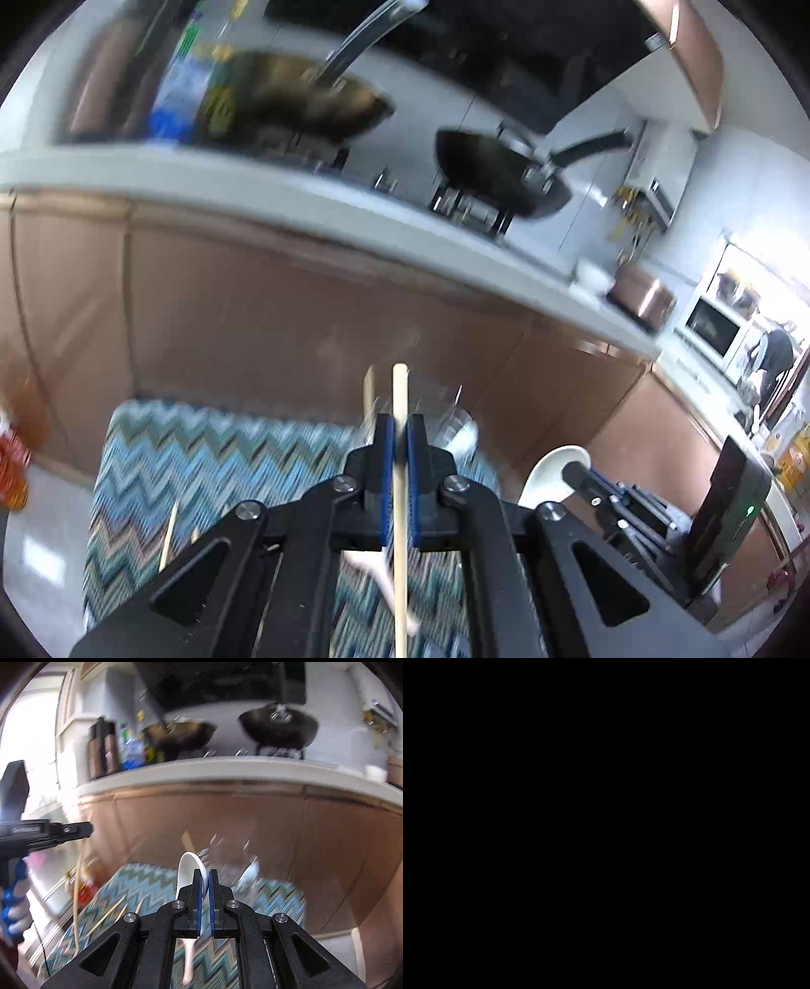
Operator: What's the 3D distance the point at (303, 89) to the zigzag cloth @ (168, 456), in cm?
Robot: 53.7
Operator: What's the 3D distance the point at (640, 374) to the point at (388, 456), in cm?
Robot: 95.9
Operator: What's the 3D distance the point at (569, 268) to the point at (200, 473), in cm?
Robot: 136.8
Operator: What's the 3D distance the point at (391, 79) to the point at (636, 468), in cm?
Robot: 132.5
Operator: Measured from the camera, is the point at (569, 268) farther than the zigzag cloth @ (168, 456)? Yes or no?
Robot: Yes
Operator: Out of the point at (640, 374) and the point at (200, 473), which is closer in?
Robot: point at (200, 473)
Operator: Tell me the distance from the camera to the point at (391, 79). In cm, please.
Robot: 62.2
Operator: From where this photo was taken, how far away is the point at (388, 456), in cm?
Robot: 9.3
